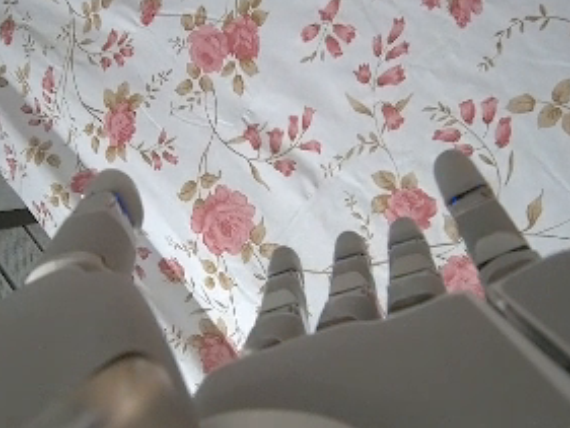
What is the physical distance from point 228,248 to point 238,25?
252mm

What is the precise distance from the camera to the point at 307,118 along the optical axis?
1.722 ft

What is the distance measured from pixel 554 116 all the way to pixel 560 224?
0.297ft

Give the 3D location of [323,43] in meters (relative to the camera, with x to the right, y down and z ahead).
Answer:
(0.040, -0.176, 0.514)

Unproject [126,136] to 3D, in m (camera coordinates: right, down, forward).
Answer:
(-0.222, -0.099, 0.603)

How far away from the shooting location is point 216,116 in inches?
22.16

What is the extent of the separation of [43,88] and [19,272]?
1082mm

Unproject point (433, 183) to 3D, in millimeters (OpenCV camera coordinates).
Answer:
(147, -29, 487)

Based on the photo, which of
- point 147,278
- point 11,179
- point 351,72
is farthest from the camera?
point 11,179

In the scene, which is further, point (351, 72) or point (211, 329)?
point (211, 329)

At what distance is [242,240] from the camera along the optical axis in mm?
553

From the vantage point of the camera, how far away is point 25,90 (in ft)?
2.254

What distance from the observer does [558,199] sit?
0.452 meters

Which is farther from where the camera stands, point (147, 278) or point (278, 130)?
point (147, 278)

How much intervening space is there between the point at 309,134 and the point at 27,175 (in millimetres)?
474

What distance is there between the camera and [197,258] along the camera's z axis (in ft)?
1.889

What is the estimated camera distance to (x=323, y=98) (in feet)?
1.698

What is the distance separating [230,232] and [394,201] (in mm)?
195

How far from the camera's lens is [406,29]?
1.588ft

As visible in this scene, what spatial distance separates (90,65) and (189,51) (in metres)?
0.171

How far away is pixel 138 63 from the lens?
600 millimetres

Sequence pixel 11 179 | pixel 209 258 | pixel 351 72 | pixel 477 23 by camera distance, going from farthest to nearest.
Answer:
1. pixel 11 179
2. pixel 209 258
3. pixel 351 72
4. pixel 477 23

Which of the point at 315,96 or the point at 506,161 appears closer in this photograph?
the point at 506,161
